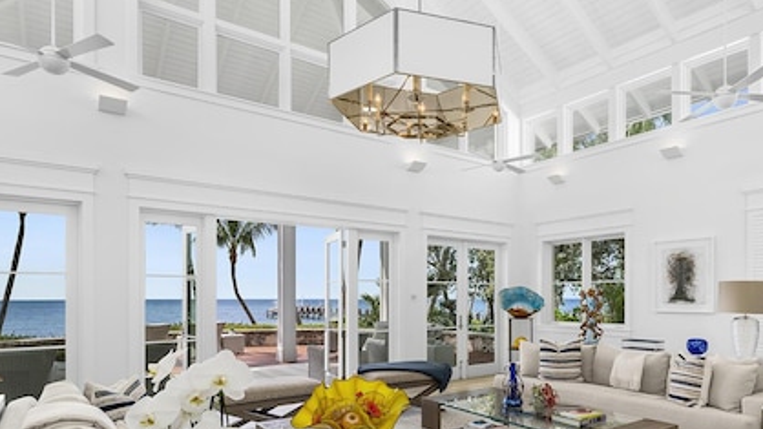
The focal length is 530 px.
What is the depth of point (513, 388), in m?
4.297
